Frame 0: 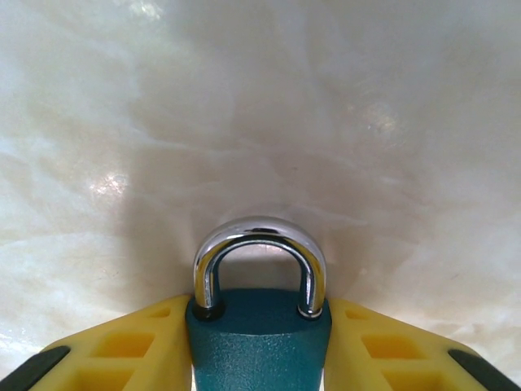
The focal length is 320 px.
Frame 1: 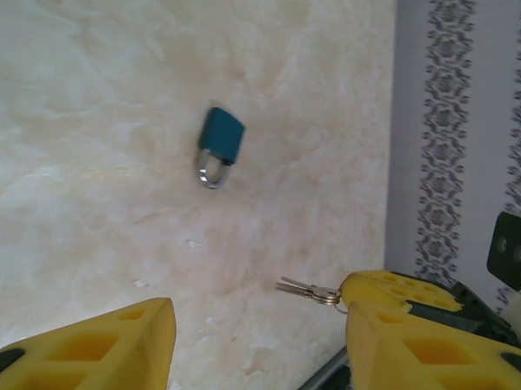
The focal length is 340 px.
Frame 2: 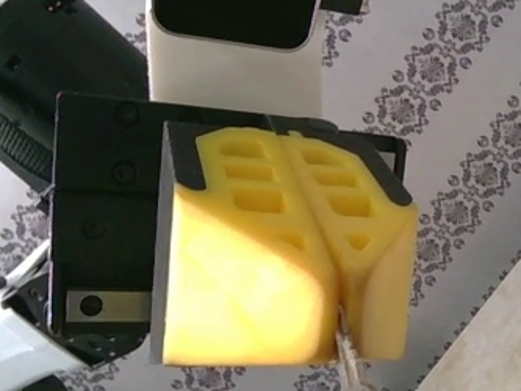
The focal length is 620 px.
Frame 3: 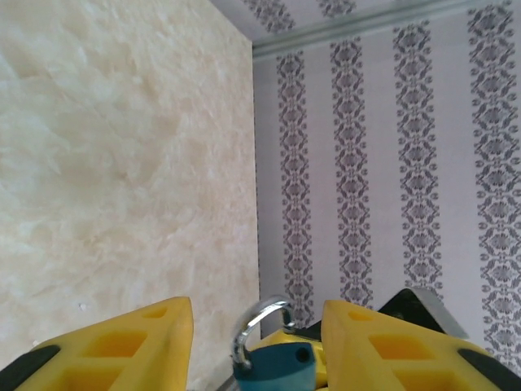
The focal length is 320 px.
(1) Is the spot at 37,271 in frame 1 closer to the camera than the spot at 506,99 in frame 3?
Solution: yes
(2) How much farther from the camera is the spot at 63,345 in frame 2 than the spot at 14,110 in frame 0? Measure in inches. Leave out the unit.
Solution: 10
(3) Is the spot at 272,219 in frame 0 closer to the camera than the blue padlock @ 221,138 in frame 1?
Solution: yes
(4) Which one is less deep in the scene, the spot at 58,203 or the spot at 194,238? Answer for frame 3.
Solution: spot at 58,203
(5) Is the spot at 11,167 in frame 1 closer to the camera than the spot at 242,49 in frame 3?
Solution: yes
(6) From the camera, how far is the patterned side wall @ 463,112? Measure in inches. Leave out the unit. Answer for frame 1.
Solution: 23
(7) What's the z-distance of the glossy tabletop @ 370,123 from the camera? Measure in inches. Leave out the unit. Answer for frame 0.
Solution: 3
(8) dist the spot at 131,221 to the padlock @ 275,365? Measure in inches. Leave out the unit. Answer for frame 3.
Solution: 12
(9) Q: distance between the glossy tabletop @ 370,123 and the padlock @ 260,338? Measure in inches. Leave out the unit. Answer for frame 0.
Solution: 2
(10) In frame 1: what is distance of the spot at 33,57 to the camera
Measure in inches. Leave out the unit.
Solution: 7
